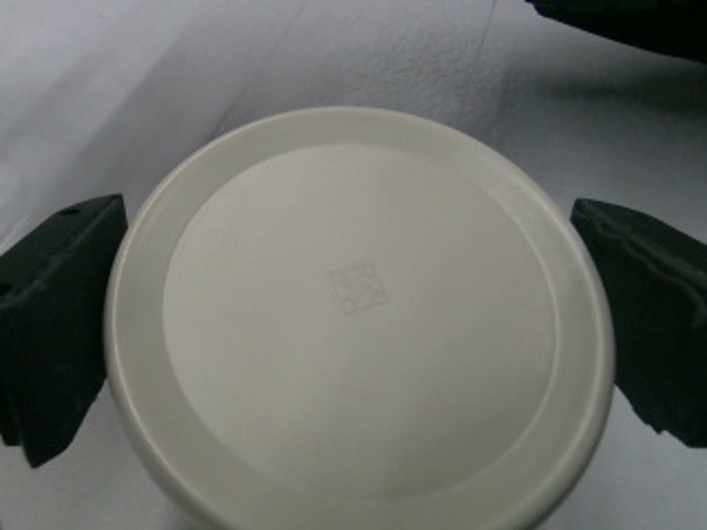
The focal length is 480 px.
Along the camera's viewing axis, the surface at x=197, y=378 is 6.7 cm out.
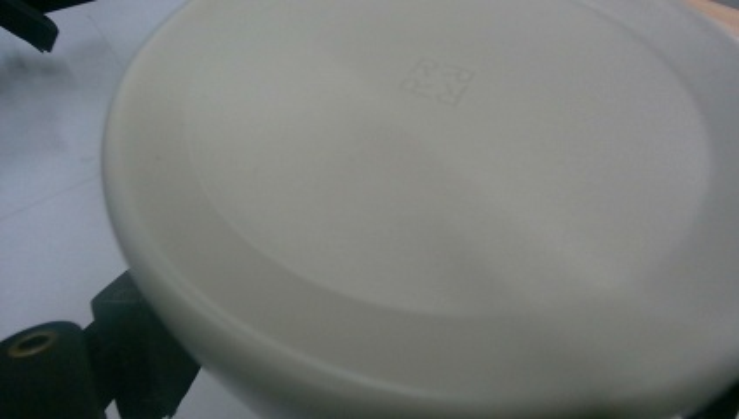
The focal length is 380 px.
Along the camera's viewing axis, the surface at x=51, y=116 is 26.7 cm out.
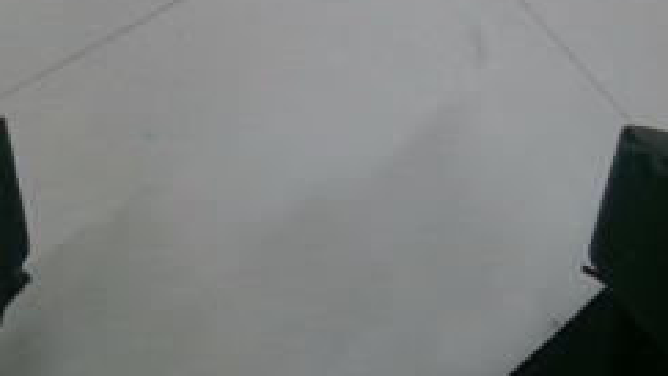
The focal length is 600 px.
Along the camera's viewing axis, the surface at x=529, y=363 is 12.6 cm out.
